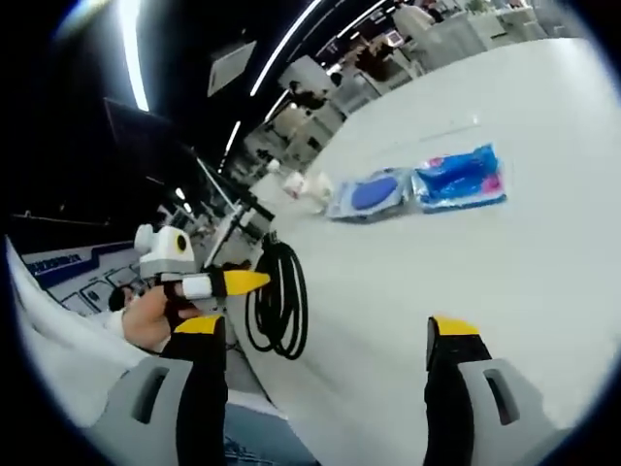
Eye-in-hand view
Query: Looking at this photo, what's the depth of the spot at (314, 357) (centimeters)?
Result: 24.5 cm
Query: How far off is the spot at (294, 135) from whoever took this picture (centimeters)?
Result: 480.2 cm
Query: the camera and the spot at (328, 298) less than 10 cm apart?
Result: no
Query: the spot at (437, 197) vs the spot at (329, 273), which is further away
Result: the spot at (329, 273)
